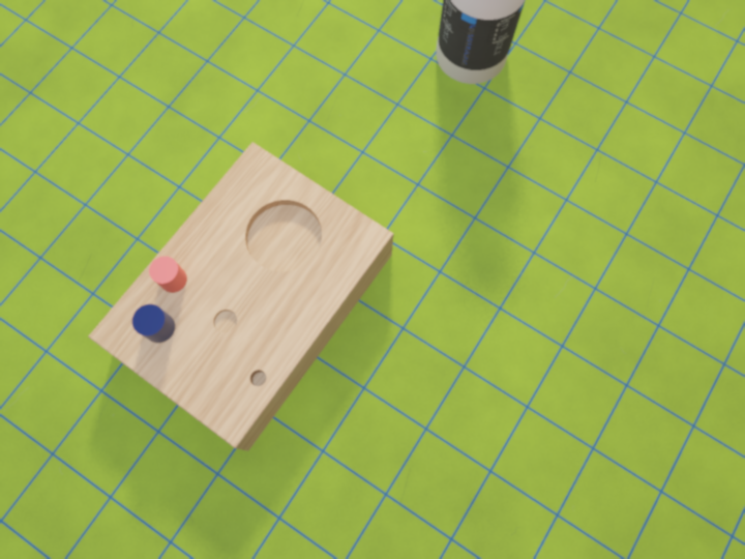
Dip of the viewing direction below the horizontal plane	73 deg
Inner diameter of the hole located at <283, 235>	4.4 cm
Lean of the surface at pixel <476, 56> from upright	0 deg
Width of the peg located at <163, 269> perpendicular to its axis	1.5 cm
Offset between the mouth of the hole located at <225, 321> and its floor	0.3 cm
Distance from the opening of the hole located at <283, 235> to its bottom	0.7 cm
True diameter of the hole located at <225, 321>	1.3 cm
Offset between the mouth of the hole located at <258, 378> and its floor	0.9 cm
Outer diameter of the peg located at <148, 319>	1.7 cm
